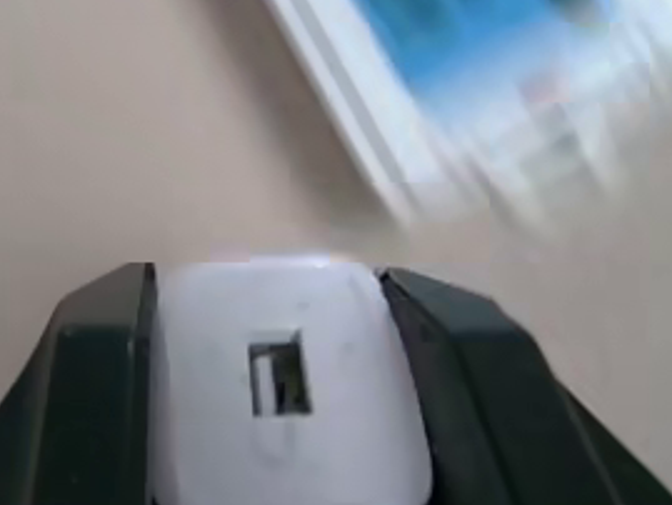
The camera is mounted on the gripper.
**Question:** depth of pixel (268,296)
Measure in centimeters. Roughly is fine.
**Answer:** 9

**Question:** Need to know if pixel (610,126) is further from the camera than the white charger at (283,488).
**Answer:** Yes

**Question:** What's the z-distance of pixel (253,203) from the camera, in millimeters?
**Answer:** 188

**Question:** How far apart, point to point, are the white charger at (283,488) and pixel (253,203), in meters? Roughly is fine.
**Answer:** 0.12

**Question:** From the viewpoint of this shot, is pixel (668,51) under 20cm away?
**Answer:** Yes

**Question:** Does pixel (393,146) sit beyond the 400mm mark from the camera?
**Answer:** No

